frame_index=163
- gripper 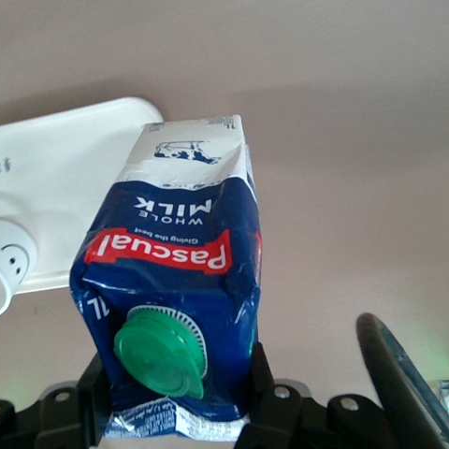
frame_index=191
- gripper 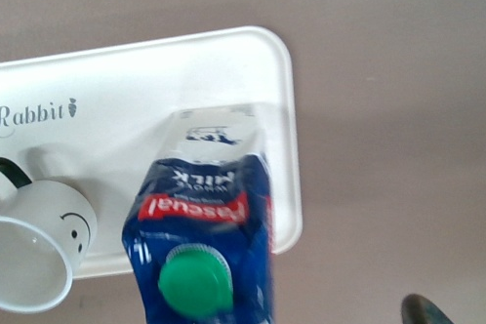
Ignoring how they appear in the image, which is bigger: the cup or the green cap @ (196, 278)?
cup
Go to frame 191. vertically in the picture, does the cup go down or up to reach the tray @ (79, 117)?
up
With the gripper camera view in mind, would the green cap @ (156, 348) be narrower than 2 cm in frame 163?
no
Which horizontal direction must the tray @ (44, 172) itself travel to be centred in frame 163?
right
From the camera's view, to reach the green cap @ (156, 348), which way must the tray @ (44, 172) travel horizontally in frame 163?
right
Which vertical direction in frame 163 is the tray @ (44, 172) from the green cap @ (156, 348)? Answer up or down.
up
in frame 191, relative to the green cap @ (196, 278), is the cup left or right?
left
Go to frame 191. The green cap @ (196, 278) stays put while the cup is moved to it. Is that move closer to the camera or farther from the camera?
closer
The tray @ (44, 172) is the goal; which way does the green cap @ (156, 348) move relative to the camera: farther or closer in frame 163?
farther
